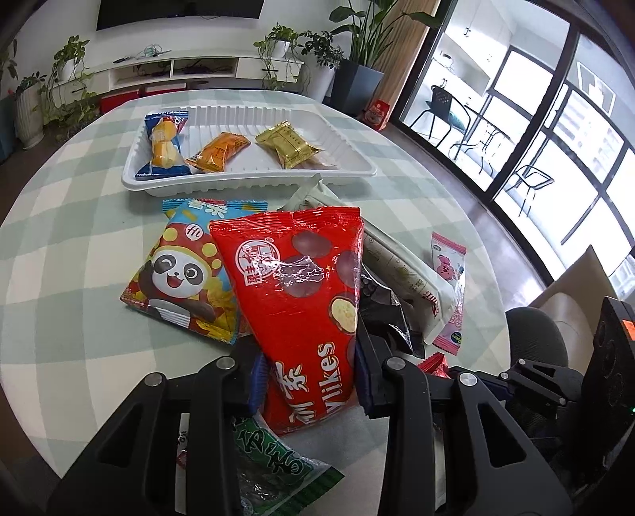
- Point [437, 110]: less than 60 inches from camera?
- no
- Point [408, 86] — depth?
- Roughly 2104 millimeters.
